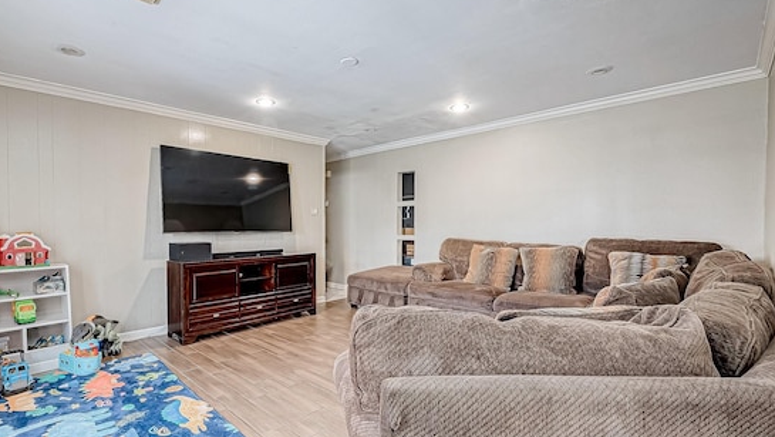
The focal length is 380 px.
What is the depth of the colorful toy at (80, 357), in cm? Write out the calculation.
Opposite edges: (58, 357), (101, 357)
Real span ≈ 33.8 cm
Apparent span = 101 - 58 = 43 px
Depth = focal length × real span / apparent span = 380 × 33.8 / 43 = 298.7 cm
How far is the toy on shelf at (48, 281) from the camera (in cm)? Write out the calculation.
Opposite edges: (33, 286), (65, 280)
Real span ≈ 27.4 cm
Apparent span = √((65 - 33)² + (286 - 280)²) = 33 px
Depth = focal length × real span / apparent span = 380 × 27.4 / 33 = 315.5 cm
